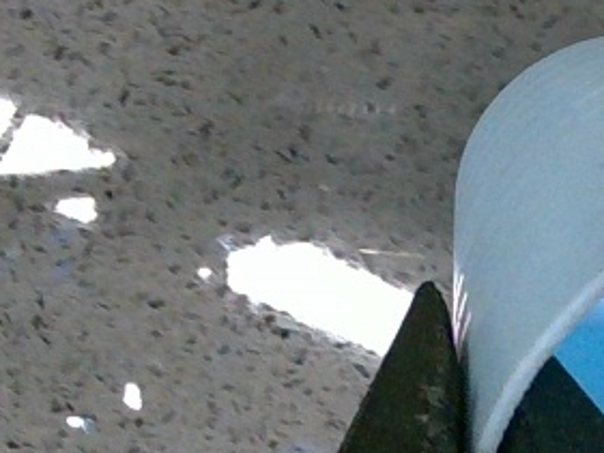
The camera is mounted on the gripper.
**How far does the camera sit from pixel <123, 157>, in cm? Digits only.**
15.9

**Say the depth of pixel <33, 260>. (in cm) Digits only.**
16.1

**Tell me how far it is between pixel <123, 157> and pixel <469, 89>. (in cm) Digits only.**
6.7

**How far into the scene is pixel <469, 89>, counting from the camera, in cm? Digits only.**
16.4

**Checking: how far is pixel <465, 1> from pixel <147, 28>, in cm? Digits only.**
5.9

**From this vantage point, how far off is pixel <147, 28>, in cm? Digits only.**
15.3

**In this picture, how far from the camera is pixel <465, 1>, in cm? Digits only.**
15.9

